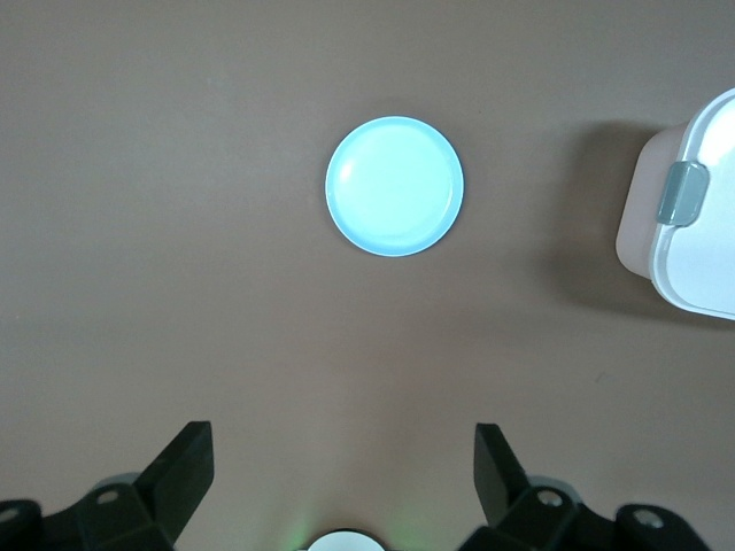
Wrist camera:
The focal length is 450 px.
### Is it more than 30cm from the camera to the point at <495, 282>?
Yes.

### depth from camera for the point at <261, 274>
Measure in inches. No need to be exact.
25in.

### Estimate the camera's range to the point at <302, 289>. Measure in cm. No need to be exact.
65cm.

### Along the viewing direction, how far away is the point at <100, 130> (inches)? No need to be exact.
24in.

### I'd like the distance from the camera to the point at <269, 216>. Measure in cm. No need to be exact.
63cm.

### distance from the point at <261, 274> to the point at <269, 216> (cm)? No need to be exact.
9cm.

